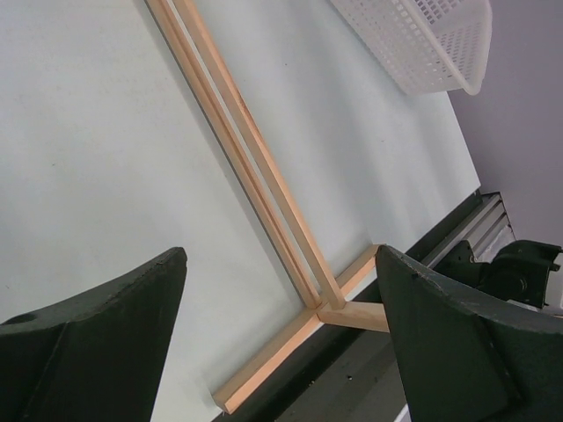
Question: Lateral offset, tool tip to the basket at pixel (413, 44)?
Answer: 7.2 inches right

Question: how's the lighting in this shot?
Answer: Fairly even and a bit dim

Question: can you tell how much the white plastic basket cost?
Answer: No, the photo can't tell you what the basket cost.

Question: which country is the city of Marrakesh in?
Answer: Marrakesh is in Morocco.

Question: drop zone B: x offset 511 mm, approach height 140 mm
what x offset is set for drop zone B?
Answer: The x offset for drop zone B is 511 mm.

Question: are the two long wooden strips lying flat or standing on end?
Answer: They're lying flat, side by side on the white surface.

